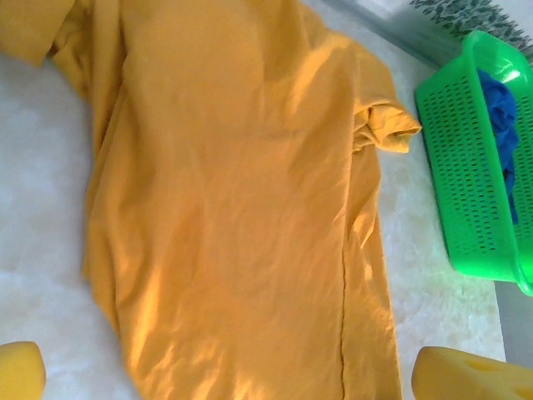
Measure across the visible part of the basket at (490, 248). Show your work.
True span ≈ 34.0 cm
Edge pixels: (474, 31), (474, 275)
Span in the image = 275 - 31 = 244 px
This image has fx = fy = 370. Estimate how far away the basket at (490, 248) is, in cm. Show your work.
Distance = focal length × true span / span in the image = 370 × 34.0 / 244 = 51.6 cm
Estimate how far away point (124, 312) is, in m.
0.251
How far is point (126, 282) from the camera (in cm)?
25.2
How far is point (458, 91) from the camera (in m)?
0.505
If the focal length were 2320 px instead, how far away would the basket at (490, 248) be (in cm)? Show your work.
Distance = focal length × true span / span in the image = 2320 × 34.0 / 244 = 323.3 cm
